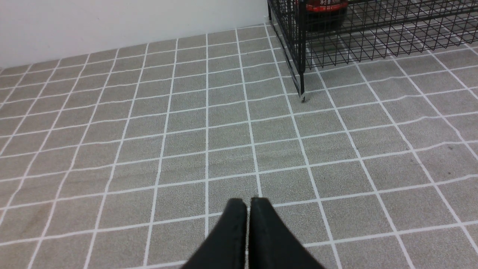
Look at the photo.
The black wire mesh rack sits 0.449 meters from the camera.
